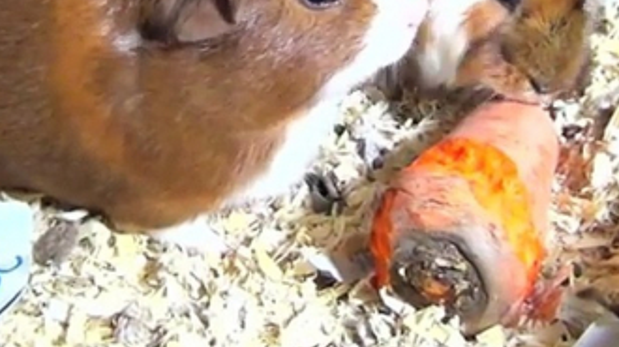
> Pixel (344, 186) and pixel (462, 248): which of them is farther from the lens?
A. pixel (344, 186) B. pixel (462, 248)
A. pixel (344, 186)
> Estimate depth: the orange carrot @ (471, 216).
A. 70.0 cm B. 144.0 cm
A. 70.0 cm
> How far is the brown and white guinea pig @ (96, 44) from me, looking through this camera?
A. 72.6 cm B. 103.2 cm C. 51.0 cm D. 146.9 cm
A. 72.6 cm
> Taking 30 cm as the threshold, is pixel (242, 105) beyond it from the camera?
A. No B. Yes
B. Yes
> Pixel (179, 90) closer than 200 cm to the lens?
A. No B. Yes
B. Yes
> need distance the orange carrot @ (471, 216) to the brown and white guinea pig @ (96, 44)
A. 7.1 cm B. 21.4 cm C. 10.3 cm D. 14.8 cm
D. 14.8 cm
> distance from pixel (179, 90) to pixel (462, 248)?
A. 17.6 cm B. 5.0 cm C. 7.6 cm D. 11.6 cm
D. 11.6 cm
